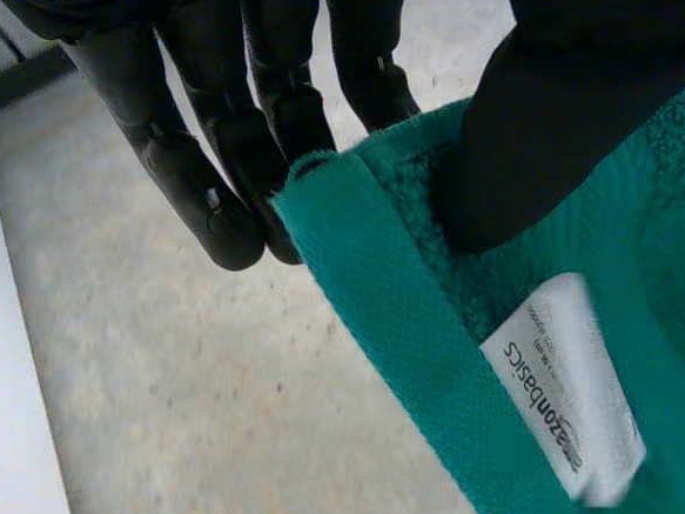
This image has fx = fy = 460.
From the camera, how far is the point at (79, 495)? 610 mm
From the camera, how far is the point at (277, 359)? 652 mm
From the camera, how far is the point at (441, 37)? 957 mm
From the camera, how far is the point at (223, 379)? 655 mm
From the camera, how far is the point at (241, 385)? 644 mm
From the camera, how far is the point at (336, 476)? 549 mm
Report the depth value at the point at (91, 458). 633 mm
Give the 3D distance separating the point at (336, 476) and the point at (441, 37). 853 mm
